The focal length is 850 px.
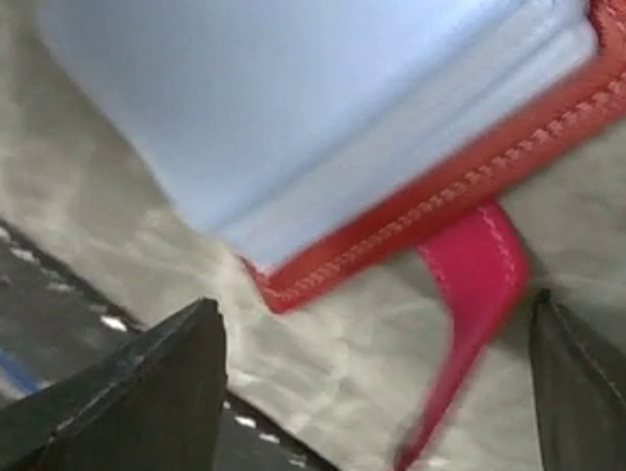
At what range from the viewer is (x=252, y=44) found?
148 mm

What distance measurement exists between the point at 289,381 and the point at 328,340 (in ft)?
0.074

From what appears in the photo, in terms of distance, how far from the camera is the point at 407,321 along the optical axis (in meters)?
0.170

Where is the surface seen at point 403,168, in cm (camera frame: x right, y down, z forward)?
(1.6, -1.1, 14.4)

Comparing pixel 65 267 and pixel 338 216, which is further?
pixel 65 267

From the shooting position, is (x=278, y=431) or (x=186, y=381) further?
(x=278, y=431)

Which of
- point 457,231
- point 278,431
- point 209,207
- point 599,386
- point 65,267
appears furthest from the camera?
point 65,267

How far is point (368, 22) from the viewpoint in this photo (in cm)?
13.0

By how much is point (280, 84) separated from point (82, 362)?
0.151 m

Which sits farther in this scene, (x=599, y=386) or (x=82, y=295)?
(x=82, y=295)

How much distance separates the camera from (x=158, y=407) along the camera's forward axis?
11.3 centimetres

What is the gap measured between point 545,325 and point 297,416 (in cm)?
9.0

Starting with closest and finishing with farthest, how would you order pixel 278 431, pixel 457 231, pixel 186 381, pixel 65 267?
pixel 186 381
pixel 457 231
pixel 278 431
pixel 65 267

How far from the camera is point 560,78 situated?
11.9 cm

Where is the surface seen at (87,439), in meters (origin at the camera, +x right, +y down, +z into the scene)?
(-0.023, 0.021, 0.090)

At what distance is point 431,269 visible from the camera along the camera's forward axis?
15.7cm

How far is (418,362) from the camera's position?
6.83 inches

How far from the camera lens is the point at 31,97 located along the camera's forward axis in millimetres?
221

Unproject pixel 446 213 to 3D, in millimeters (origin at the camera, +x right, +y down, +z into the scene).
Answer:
(23, -4, 144)

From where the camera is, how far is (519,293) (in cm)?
14.6

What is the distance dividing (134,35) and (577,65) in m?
0.089

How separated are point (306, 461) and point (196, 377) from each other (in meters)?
0.094
